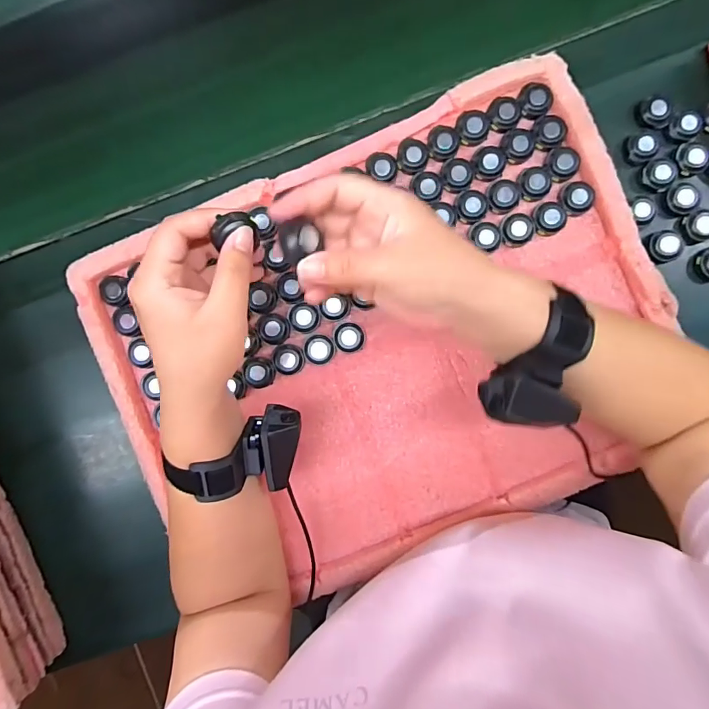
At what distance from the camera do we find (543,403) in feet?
0.942

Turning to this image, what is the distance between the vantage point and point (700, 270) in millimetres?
424

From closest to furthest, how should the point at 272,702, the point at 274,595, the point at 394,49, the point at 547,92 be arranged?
the point at 272,702
the point at 274,595
the point at 547,92
the point at 394,49

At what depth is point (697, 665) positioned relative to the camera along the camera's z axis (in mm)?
203

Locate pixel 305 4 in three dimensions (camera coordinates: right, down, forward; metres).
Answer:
(-0.049, -0.346, 0.444)

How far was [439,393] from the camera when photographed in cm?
42.7

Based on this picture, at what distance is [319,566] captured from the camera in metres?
0.432

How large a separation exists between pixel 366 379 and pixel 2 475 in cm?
38.1

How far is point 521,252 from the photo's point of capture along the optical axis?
423 millimetres

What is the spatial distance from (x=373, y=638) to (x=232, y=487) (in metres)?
0.141

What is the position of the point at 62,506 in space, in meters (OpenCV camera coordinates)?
(-0.300, 0.156, 0.461)

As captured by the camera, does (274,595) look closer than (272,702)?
No

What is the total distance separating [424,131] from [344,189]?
0.677 feet

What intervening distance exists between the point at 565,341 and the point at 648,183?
25.6 centimetres

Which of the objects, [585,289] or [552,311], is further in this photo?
[585,289]

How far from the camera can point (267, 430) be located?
0.328 meters

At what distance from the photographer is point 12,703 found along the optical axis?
0.373 meters

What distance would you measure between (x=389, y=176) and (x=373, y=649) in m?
0.380

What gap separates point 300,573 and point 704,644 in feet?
1.034

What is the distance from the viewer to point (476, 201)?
16.23 inches

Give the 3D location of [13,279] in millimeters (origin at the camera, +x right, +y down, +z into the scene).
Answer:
(-351, -77, 463)

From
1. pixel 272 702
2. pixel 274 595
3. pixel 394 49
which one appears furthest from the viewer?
pixel 394 49

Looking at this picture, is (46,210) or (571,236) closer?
(571,236)
